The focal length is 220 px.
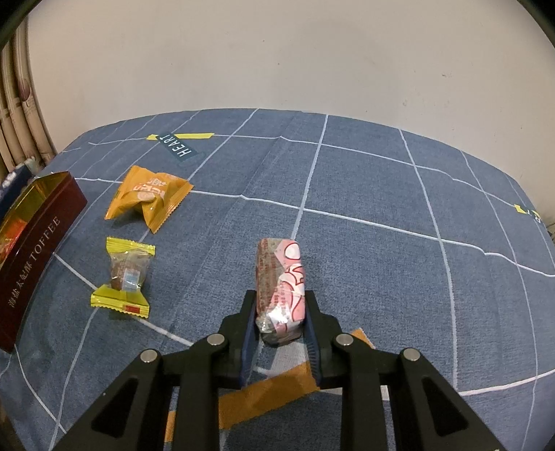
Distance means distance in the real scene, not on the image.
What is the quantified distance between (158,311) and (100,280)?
7.1 cm

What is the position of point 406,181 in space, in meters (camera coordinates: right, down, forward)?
(0.141, -0.049, 0.211)

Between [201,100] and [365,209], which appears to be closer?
[365,209]

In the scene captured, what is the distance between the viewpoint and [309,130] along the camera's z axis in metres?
0.294

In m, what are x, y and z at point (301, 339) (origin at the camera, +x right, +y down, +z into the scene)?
(0.013, 0.062, 0.111)

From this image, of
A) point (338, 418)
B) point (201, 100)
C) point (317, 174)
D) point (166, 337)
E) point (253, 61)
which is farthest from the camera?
point (201, 100)

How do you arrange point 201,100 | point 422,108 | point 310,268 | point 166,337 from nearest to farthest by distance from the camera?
1. point 166,337
2. point 310,268
3. point 422,108
4. point 201,100

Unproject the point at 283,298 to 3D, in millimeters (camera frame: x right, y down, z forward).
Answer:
(3, 33, 96)

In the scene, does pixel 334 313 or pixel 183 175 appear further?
pixel 183 175

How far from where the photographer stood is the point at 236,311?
12.3 cm

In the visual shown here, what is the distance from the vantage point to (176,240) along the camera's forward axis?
163 mm

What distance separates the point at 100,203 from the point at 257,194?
0.195m

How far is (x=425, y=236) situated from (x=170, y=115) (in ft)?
1.629

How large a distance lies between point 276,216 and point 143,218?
0.125 metres

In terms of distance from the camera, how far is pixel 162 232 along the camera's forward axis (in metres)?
0.169

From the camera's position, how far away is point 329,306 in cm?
12.4

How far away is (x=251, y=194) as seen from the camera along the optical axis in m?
0.196

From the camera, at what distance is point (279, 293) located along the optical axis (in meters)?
0.098

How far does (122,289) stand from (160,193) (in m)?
0.091

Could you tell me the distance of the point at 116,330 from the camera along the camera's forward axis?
0.355 ft

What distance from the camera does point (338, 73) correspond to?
0.289 meters

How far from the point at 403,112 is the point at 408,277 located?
0.989ft

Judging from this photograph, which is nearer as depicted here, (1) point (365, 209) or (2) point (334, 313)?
(2) point (334, 313)
